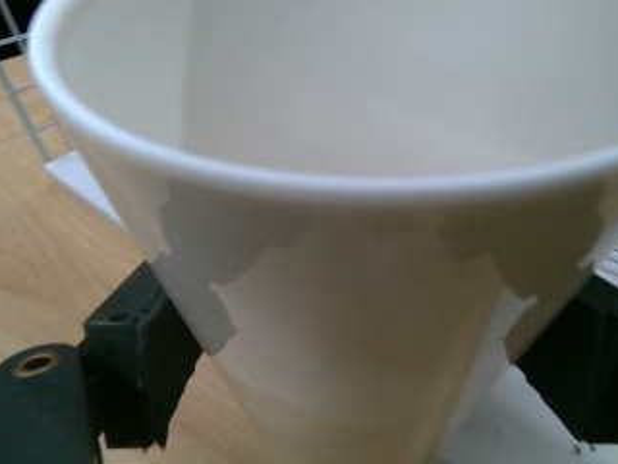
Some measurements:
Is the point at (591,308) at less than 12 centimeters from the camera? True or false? true
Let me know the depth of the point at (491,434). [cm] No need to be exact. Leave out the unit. 15
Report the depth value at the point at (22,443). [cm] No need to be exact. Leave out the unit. 5
